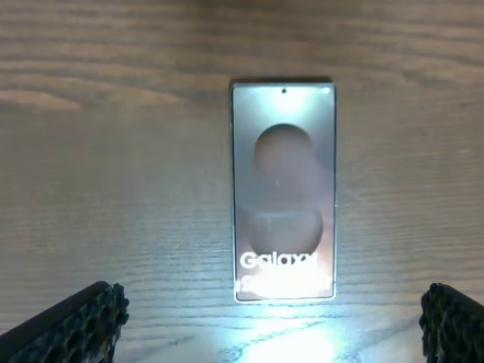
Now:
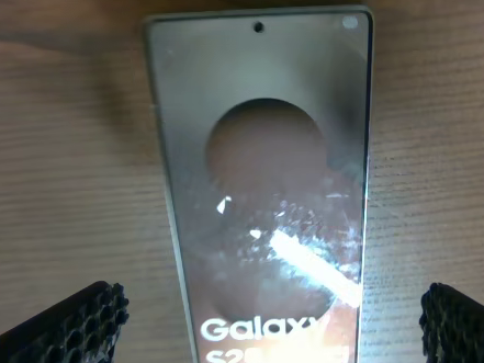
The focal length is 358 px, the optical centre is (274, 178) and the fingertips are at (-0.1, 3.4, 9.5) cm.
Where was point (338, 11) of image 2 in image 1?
[321, 85]
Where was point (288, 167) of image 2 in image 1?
[295, 160]
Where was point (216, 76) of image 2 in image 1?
[262, 112]
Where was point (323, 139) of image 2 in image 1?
[312, 146]
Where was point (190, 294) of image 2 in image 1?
[237, 233]
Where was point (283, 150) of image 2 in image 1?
[293, 151]
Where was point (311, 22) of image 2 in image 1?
[308, 89]
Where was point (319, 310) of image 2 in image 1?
[312, 247]
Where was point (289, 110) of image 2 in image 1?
[295, 129]
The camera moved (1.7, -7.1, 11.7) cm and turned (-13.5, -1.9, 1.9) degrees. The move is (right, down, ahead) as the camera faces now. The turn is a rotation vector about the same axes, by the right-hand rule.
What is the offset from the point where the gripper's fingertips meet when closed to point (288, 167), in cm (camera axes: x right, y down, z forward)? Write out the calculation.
In image 1: (295, 160)
Lens distortion: small
Without the rotation = (295, 160) rotated by (13.5, 1.9, -1.9) degrees = (306, 72)
Shift in y = 72 - 167 = -95 px
Pixels from centre = 72 - 178 = -106 px
Depth = (focal length × move down - pixels from centre × move ahead) / shift = (358 × (-7.1) - (-106) × 11.7) / (-95) = (-2541.8 - (-1240.2)) / (-95) = -1301.6 / (-95) = 13.7 cm
Right of the camera = (x - centre x) × depth / focal length = (288 - 274) × 13.7 / 358 = 0.5 cm
Down from the camera = (y - centre y) × depth / focal length = (167 - 178) × 13.7 / 358 = -0.4 cm
Offset = (right, down, depth) - fingertips = (0.5, -0.4, 13.7) - (-0.1, 3.4, 9.5) = (0.6, -3.8, 4.2) cm
Would the fingertips close on that exact spot? no
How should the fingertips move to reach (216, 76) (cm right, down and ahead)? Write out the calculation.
In image 1: (262, 112)
Lens distortion: small
Without the rotation = (262, 112) rotated by (13.5, 1.9, -1.9) degrees = (270, 19)
Shift in y = 19 - 76 = -57 px
Pixels from centre = 19 - 178 = -159 px
Depth = (focal length × move down - pixels from centre × move ahead) / shift = (358 × (-7.1) - (-159) × 11.7) / (-57) = (-2541.8 - (-1860.3)) / (-57) = -681.5 / (-57) = 12.0 cm
Right of the camera = (x - centre x) × depth / focal length = (216 - 274) × 12.0 / 358 = -1.9 cm
Down from the camera = (y - centre y) × depth / focal length = (76 - 178) × 12.0 / 358 = -3.4 cm
Offset = (right, down, depth) - fingertips = (-1.9, -3.4, 12.0) - (-0.1, 3.4, 9.5) = (-1.8, -6.8, 2.5) cm
Would the fingertips close on that exact spot? no
